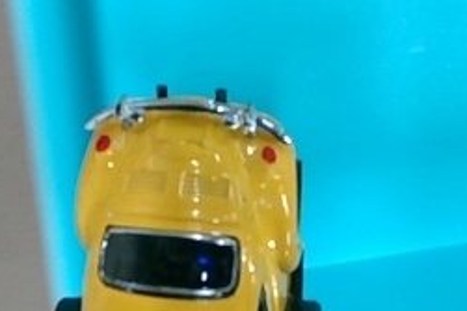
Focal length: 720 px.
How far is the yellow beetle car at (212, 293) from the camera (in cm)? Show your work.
Physical size ≈ 3.9 cm
Endpoints: (84, 293), (289, 293)
Size in the image = 289 - 84 = 205 px
Distance from the camera = focal length · physical size / size in the image = 720 · 3.9 / 205 = 13.7 cm
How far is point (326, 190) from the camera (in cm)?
34.4
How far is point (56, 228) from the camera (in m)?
0.200
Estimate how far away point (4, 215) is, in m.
0.324
